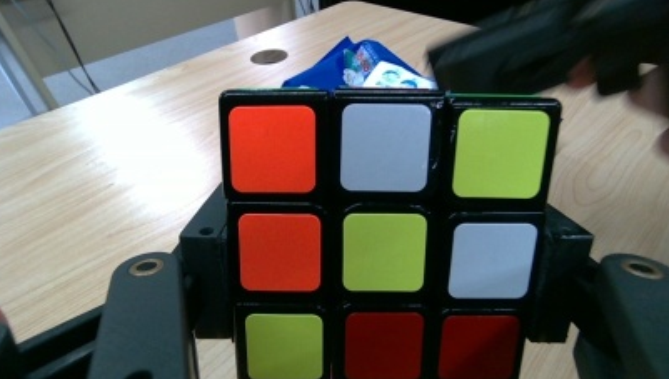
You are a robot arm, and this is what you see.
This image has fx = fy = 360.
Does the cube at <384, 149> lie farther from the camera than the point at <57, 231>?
Nope.
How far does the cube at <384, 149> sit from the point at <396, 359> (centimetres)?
4.5 centimetres.
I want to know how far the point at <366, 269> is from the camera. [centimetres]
7.3 centimetres.
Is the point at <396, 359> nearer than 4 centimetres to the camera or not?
Nope.
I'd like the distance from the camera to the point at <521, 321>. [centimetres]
7.6 centimetres.
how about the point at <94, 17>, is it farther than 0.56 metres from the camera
Yep.
